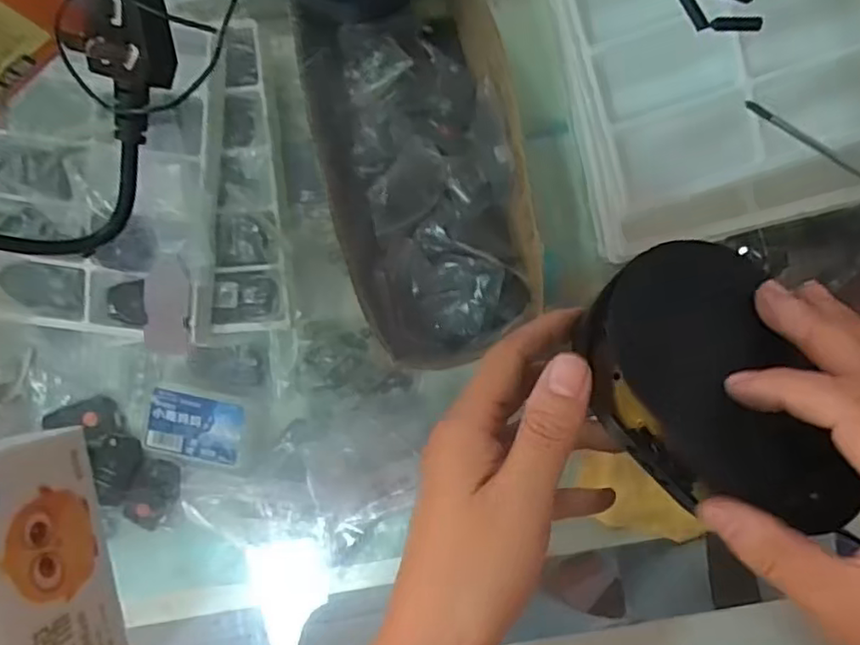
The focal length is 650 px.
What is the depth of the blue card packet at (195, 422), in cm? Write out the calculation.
Opposite edges: (147, 417), (243, 436)
Real span ~ 8.6 cm
Span in the image = sqrt((243 - 147)**2 + (436 - 417)**2) = 98 px
Distance from the camera = focal length * real span / span in the image = 650 * 8.6 / 98 = 57.0 cm
